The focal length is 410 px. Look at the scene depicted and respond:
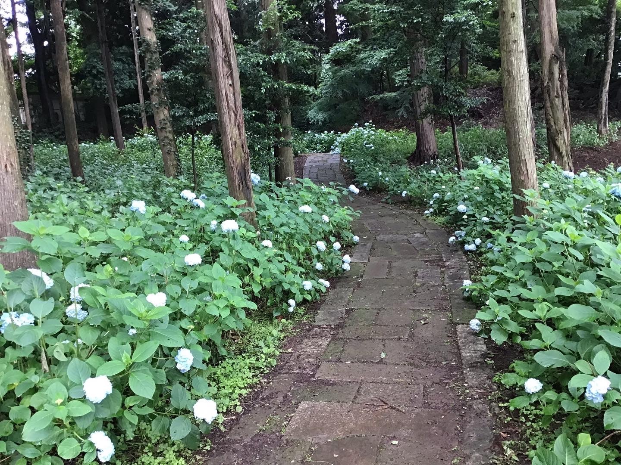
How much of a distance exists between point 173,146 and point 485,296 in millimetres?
5103

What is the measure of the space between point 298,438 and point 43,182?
18.0 feet

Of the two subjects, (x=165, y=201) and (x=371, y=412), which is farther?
(x=165, y=201)

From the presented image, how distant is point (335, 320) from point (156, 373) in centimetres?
150

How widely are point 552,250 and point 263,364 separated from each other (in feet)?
5.85

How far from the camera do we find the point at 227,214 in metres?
3.11

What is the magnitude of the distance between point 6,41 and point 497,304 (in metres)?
7.78

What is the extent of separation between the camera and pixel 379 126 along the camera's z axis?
16.7 meters

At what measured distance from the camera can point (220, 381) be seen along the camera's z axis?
2170 mm

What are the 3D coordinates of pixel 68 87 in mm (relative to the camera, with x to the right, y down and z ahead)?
(-4204, -2524, 7074)

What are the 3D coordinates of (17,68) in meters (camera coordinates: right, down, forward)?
(-15.03, -8.41, 20.86)

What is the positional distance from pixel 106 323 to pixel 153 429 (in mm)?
481

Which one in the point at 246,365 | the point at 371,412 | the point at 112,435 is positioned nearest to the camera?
the point at 112,435

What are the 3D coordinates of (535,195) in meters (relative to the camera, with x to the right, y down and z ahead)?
(1.76, -0.29, 3.17)

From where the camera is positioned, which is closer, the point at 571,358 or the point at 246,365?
the point at 571,358

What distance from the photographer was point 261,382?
2.22 m

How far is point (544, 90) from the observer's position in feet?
18.9

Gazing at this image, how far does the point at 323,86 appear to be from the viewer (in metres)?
15.0

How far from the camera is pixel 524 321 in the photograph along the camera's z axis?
2.30 m

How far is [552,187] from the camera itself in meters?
4.10

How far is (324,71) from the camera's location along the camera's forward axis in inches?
530

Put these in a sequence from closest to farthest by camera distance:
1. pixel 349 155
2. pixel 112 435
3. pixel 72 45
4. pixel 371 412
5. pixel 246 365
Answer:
pixel 112 435
pixel 371 412
pixel 246 365
pixel 349 155
pixel 72 45

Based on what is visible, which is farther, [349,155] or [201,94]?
[349,155]
